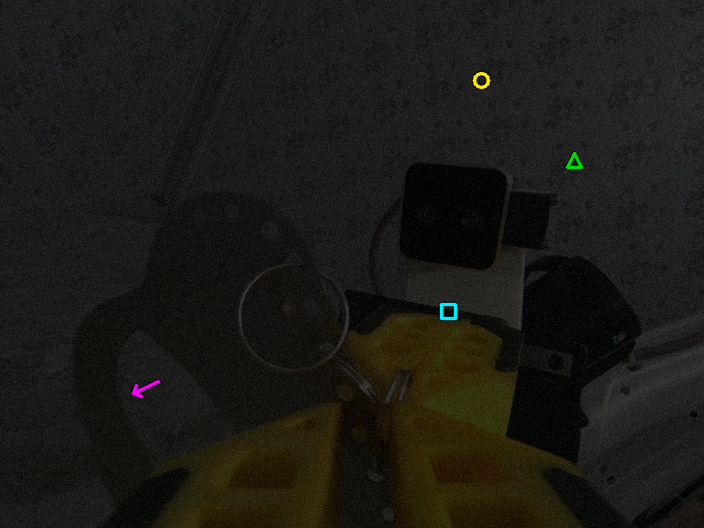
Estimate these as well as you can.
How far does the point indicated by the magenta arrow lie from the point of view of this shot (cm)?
45.9 cm

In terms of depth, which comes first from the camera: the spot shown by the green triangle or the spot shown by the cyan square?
the spot shown by the cyan square

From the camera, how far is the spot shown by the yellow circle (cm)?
65.7 cm

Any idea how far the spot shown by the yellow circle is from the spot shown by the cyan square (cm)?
58.8 cm

